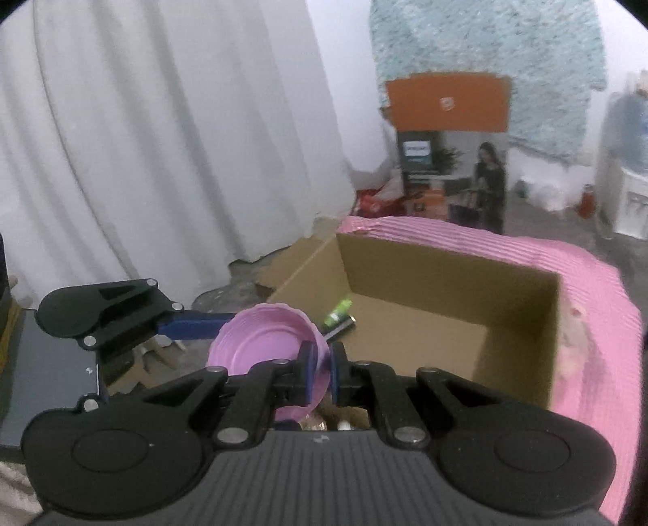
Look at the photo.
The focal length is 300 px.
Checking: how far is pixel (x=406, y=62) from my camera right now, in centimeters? Seen from the camera, pixel (x=406, y=62) lies at a depth of 129 cm.
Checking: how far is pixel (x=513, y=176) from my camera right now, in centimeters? Seen from the camera, pixel (x=513, y=176) lies at a depth of 133 cm.
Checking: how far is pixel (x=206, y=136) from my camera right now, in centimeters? Seen from the camera, pixel (x=206, y=136) lies at a depth of 103 cm.
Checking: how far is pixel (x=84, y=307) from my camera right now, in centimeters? Seen from the camera, pixel (x=84, y=307) lies at a depth of 13 cm.
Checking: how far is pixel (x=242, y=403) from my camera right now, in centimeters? Seen from the camera, pixel (x=242, y=403) lies at a depth of 7 cm.
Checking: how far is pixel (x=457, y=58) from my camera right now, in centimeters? Seen from the camera, pixel (x=457, y=58) lies at a depth of 112 cm.
